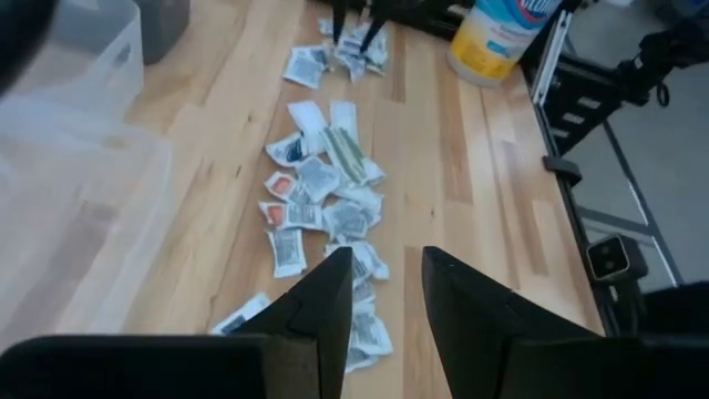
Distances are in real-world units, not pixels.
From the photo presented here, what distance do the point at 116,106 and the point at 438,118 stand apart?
0.385 meters

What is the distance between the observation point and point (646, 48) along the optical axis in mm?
660

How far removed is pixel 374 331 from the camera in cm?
30.5

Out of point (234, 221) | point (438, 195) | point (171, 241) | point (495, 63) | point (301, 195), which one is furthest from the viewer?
point (495, 63)

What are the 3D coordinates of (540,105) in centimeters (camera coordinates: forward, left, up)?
(60.2, -30.9, 16.4)

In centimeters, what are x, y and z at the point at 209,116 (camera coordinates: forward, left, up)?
(39.6, 16.3, 9.5)

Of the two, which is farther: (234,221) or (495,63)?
(495,63)

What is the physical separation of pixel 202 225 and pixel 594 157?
236.3 cm

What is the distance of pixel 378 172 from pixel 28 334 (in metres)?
0.324

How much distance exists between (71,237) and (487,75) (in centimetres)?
56.9

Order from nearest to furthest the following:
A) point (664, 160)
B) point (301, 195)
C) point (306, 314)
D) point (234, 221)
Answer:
1. point (306, 314)
2. point (234, 221)
3. point (301, 195)
4. point (664, 160)

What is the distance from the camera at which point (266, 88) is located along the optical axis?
0.445 meters

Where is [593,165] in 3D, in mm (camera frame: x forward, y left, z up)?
(2054, -1364, 215)

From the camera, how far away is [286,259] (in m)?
0.324

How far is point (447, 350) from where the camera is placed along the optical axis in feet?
0.282

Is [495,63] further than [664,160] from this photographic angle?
No

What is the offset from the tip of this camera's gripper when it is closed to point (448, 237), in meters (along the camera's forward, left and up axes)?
(0.286, -0.090, -0.019)

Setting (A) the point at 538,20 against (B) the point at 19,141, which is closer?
(B) the point at 19,141

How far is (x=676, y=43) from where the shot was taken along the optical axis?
61.7cm

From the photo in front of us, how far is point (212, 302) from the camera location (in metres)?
0.290

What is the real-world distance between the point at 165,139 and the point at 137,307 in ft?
0.567

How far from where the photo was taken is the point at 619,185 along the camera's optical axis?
2023 mm

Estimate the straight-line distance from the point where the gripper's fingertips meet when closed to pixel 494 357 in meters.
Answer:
0.049

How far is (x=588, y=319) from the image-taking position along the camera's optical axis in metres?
0.386

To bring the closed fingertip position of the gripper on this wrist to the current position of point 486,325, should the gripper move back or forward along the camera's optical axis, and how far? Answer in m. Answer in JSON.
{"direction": "back", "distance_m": 0.044}

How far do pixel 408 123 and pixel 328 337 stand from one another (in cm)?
44.5

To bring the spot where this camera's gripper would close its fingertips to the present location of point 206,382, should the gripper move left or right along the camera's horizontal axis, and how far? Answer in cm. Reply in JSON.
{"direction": "left", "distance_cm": 2.5}
